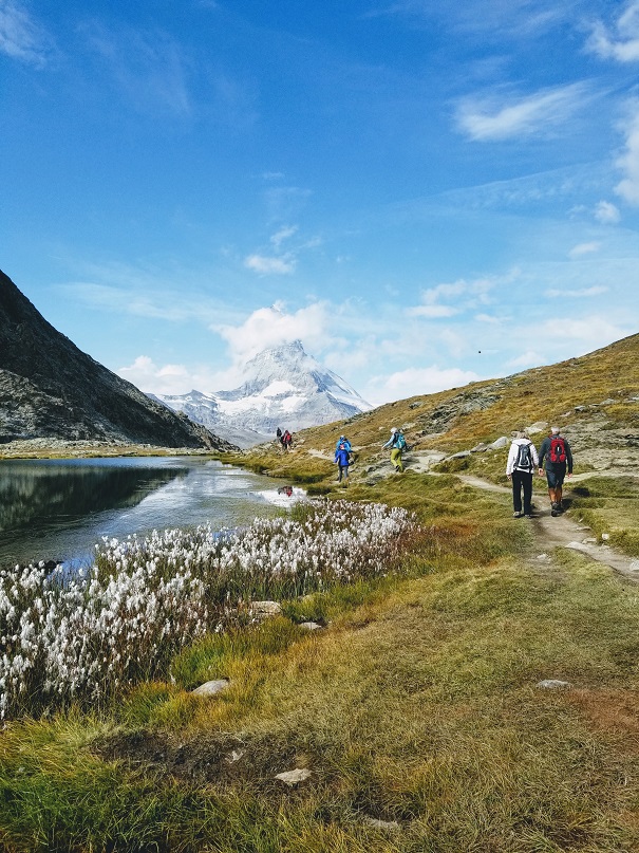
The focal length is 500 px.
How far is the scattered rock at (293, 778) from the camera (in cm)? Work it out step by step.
Opposite edges: (276, 780), (311, 771)
True size ≈ 34.3 cm
Apparent size = √((311 - 276)² + (780 - 771)²) = 36 px
Distance = focal length × true size / apparent size = 500 × 34.3 / 36 = 476.4 cm
